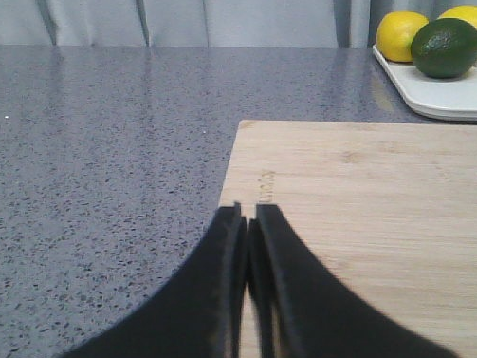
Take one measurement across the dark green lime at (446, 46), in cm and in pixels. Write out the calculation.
Actual span ~ 6.5 cm
Edges: (446, 18), (446, 78)
Span in the image = 78 - 18 = 60 px
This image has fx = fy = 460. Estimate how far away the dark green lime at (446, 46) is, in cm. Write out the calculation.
Distance from the camera = focal length * actual span / span in the image = 460 * 6.5 / 60 = 49.8 cm
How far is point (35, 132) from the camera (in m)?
0.40
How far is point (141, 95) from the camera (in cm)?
49.4
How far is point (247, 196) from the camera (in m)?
0.27
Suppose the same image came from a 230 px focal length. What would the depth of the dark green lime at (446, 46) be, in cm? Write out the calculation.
Distance from the camera = focal length * actual span / span in the image = 230 * 6.5 / 60 = 24.9 cm
